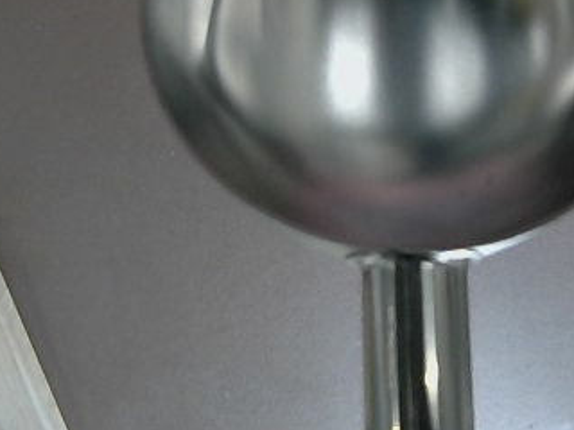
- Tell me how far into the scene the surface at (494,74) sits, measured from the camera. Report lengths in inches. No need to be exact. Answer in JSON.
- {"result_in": 4}
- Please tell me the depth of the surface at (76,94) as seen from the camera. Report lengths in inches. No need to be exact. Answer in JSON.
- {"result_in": 13}
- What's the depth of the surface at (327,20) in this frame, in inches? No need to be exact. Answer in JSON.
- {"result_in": 4}
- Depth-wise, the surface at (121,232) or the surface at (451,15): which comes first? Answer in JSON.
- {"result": "surface at (451,15)"}
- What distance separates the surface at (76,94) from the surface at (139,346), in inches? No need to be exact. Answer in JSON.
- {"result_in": 6}
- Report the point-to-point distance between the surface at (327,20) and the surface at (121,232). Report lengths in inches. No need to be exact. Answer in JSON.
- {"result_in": 11}
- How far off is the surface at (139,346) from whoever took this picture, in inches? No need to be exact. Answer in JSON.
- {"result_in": 17}
